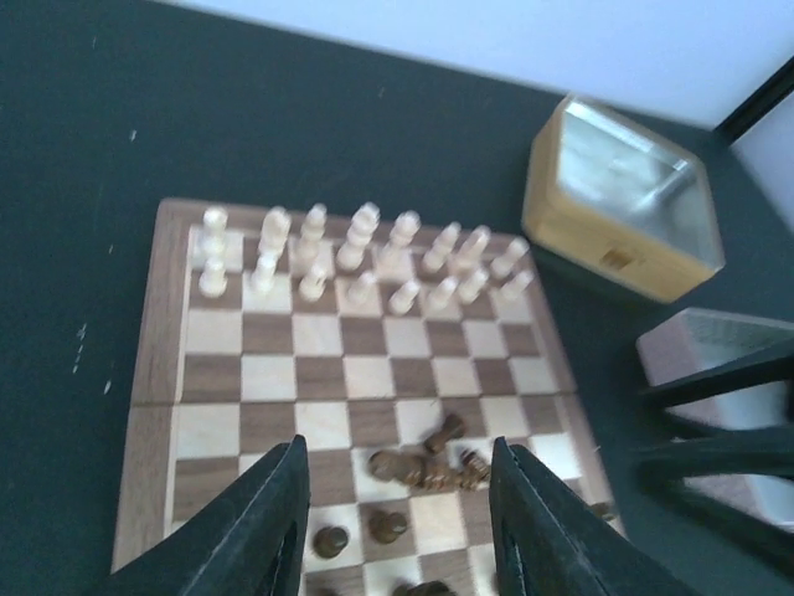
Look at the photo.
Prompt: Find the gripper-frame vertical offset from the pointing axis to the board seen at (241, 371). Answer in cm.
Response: Down 8.6 cm

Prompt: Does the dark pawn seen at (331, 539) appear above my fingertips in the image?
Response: No

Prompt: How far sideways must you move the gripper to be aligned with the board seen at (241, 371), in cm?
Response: Left 9.3 cm

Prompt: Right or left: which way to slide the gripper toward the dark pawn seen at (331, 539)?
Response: Left

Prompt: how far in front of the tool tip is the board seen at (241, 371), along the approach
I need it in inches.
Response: 6.3 in

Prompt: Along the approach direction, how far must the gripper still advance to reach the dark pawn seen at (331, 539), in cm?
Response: 9.0 cm

